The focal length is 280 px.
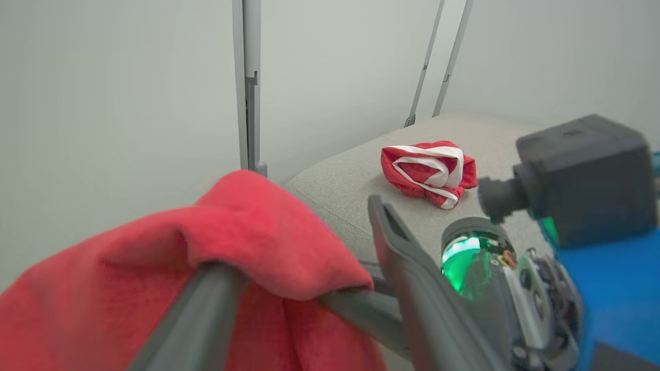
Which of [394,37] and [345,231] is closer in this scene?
[345,231]

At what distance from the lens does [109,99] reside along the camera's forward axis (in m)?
0.463

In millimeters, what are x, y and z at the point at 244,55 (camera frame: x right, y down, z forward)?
(-202, -307, 642)

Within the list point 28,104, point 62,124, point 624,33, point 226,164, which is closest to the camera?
point 28,104

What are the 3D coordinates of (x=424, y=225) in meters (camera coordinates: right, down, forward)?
(0.152, 0.064, 0.447)

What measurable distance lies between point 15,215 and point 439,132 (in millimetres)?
969

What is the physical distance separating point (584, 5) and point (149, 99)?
1.437 metres

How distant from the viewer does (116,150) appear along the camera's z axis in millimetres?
503

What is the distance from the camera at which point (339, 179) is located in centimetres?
55.7

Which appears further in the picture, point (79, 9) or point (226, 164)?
point (226, 164)

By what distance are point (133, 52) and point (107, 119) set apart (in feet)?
0.414

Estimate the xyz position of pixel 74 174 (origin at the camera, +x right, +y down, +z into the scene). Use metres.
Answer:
(-0.449, -0.019, 0.463)

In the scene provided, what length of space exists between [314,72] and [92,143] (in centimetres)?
58.9

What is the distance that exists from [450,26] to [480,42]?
0.525ft

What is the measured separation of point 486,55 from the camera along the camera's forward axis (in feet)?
4.061

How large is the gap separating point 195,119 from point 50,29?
0.273 m

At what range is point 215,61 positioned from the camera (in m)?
0.589

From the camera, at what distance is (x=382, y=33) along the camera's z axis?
40.05 inches

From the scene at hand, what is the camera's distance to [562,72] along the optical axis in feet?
3.528

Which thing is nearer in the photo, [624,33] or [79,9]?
[79,9]

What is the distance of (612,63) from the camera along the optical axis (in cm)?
96.6

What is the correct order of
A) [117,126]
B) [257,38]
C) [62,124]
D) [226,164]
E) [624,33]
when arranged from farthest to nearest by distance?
[624,33] > [226,164] > [257,38] > [117,126] > [62,124]

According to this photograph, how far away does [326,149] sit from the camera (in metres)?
1.062
